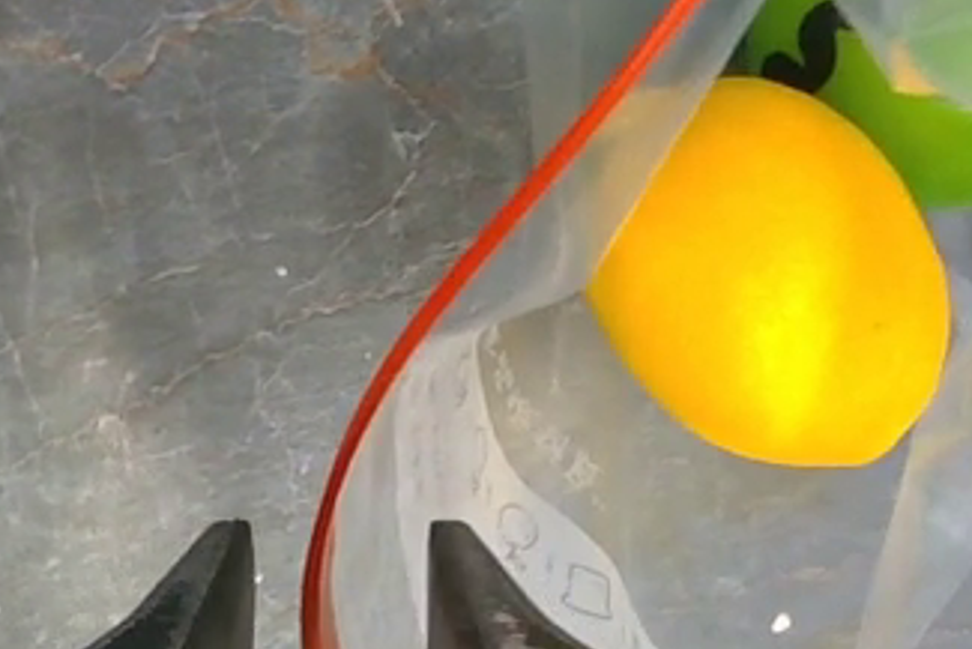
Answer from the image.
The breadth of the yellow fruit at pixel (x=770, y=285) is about 6.5 cm.
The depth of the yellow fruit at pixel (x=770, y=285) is 20.5 cm.
